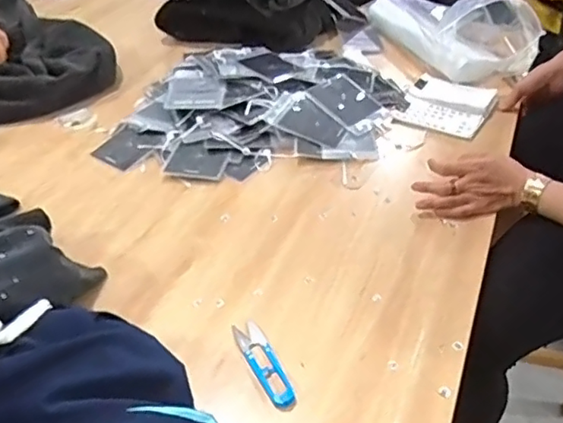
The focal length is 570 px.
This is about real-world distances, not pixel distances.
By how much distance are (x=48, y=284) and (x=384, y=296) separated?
1.175ft

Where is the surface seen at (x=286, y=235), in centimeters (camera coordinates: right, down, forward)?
(0.9, 3.2, 75.5)

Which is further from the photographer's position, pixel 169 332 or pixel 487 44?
pixel 487 44

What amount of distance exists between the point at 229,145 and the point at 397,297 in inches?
14.48

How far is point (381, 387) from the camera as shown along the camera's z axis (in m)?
0.573

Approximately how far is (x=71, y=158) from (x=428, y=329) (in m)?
0.599

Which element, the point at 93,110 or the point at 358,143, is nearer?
the point at 358,143

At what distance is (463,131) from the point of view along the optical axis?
35.21 inches

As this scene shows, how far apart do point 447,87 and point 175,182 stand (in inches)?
19.34

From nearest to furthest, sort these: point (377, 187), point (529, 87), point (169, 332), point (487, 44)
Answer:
point (169, 332) → point (377, 187) → point (529, 87) → point (487, 44)

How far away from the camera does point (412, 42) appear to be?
1.072 m

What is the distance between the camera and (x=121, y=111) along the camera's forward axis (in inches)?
39.60

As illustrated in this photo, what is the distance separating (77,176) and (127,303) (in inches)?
10.85

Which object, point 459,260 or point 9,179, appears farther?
point 9,179

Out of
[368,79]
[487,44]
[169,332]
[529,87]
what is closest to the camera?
[169,332]

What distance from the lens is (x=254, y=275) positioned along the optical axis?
2.312 ft

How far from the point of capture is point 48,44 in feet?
3.534

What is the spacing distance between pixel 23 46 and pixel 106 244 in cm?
53.6

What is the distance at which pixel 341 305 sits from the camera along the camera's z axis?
66.2 cm

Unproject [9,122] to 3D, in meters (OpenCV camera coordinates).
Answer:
(-0.438, -0.145, 1.007)

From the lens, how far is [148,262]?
736mm

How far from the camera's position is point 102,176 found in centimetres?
88.0

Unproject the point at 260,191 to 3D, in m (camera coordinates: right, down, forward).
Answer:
(-0.027, -0.028, 0.825)
